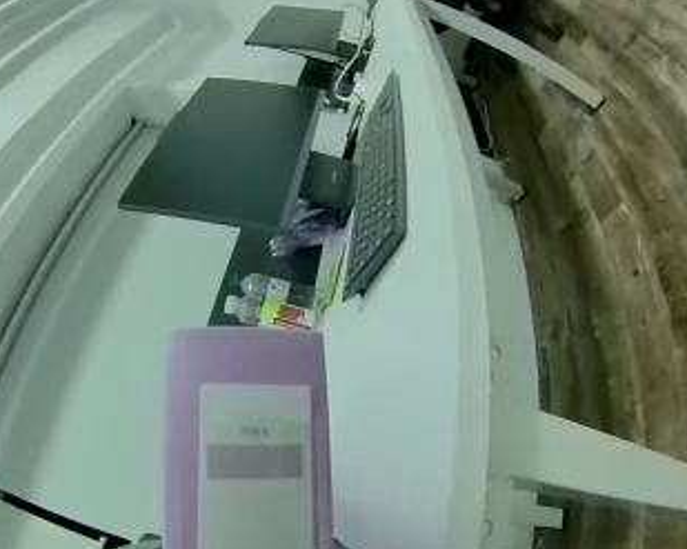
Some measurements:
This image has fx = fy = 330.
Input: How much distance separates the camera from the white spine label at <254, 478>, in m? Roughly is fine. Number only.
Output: 0.07
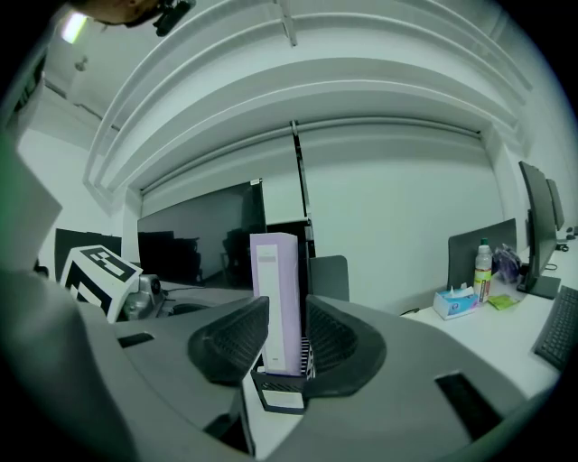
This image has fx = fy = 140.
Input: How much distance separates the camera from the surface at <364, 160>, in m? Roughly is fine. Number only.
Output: 0.65
